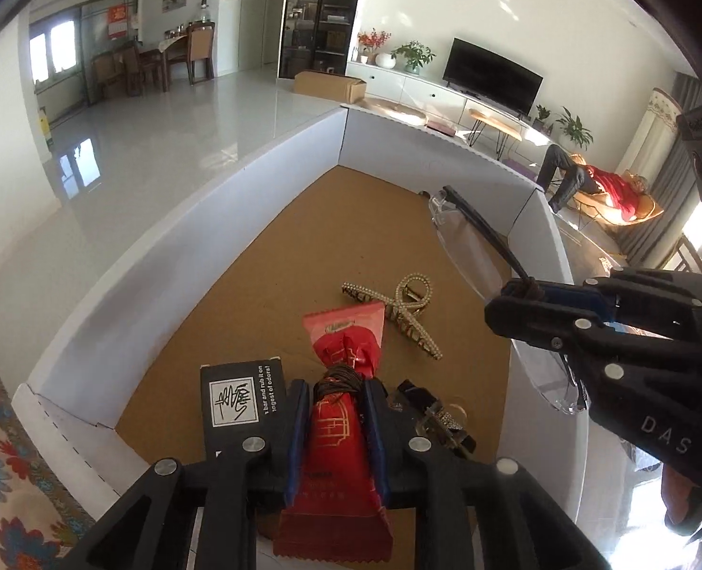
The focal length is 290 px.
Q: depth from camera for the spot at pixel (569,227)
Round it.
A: approximately 54 cm
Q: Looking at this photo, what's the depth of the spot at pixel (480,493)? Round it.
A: approximately 6 cm
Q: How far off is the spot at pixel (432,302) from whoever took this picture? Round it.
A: approximately 29 cm
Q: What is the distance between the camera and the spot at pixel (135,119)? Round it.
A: approximately 190 cm
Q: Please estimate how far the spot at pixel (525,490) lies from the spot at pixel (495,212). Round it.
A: approximately 42 cm
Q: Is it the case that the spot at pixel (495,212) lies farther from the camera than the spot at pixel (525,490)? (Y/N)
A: Y
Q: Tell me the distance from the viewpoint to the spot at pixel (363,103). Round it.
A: approximately 240 cm
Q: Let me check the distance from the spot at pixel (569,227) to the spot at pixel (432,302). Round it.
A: approximately 52 cm
